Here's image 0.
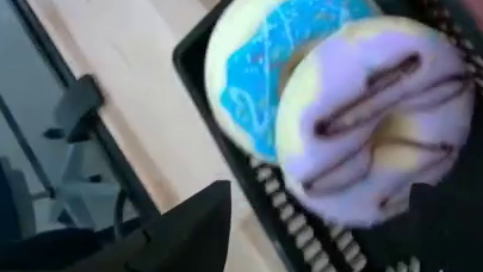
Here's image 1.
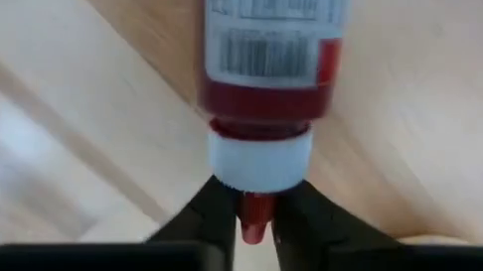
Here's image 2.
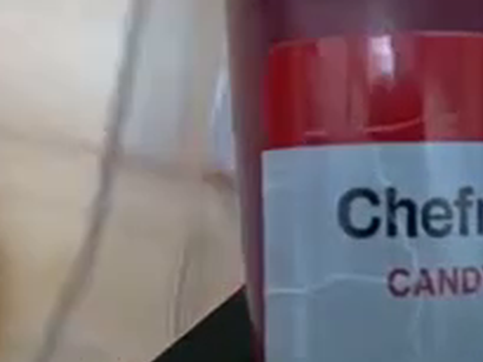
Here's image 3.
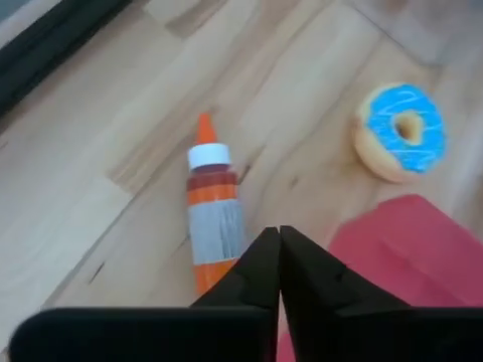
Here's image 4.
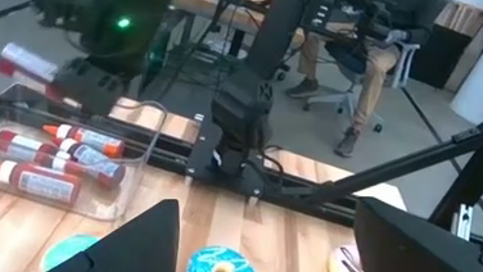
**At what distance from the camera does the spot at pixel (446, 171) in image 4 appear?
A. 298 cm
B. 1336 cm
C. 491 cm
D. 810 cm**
A.

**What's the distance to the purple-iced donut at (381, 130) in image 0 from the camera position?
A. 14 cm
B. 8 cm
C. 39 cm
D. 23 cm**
A.

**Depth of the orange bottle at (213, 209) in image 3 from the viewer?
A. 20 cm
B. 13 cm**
A.

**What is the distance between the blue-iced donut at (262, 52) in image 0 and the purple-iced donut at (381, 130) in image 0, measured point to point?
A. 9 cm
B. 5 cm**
B.

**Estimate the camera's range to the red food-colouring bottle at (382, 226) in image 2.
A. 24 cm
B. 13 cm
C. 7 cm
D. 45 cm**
C.

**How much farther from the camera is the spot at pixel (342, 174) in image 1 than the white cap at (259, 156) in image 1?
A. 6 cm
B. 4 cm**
B.

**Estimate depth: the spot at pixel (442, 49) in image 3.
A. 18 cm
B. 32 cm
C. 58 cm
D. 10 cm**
B.

